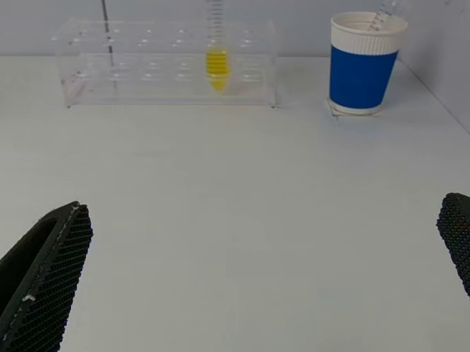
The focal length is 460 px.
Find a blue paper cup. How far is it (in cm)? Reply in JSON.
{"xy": [365, 49], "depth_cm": 45.4}
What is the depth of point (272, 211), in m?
0.366
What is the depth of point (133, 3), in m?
0.615
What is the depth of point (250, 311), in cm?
28.4
